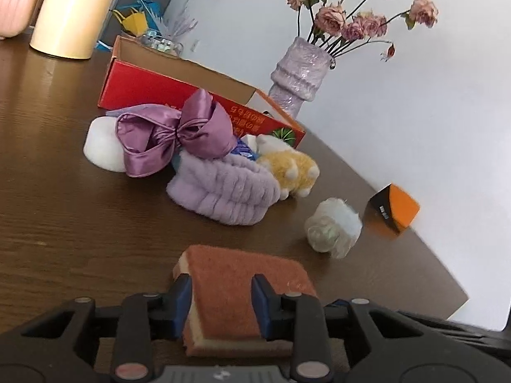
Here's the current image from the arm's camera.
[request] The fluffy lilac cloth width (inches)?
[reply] around 2.5 in
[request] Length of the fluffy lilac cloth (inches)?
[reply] around 3.8 in
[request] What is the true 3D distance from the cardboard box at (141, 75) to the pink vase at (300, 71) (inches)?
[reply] around 20.7 in
